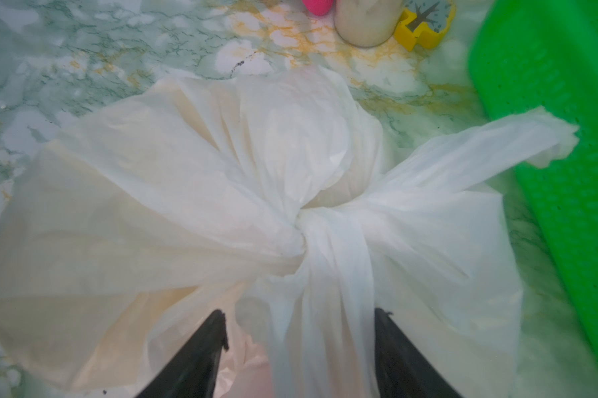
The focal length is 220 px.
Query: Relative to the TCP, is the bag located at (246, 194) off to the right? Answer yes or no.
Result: No.
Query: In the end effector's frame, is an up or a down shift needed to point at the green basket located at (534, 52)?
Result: Up.
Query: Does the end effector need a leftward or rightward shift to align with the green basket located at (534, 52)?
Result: Right.
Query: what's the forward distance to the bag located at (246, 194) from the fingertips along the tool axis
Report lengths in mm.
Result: 27 millimeters.
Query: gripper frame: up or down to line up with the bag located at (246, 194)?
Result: Up.
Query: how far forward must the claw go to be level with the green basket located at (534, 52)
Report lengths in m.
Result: 0.108 meters.
